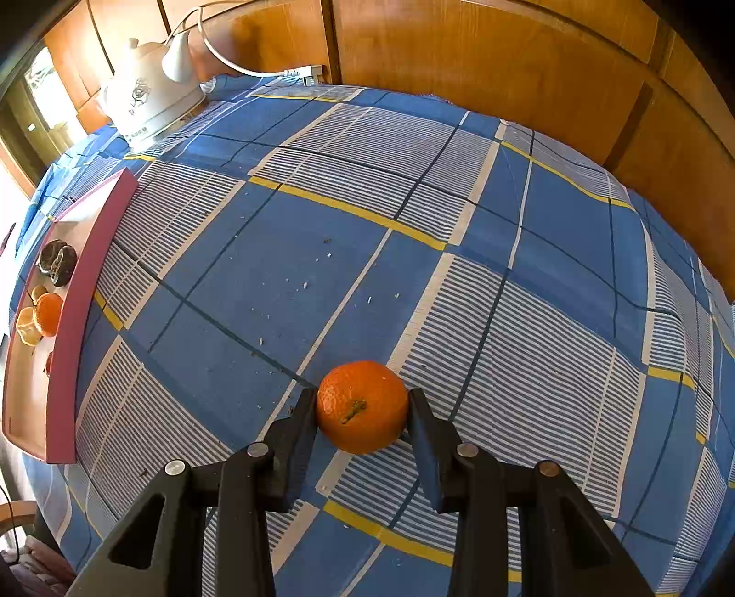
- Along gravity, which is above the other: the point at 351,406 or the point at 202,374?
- the point at 351,406
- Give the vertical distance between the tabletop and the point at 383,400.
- 31mm
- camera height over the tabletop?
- 137mm
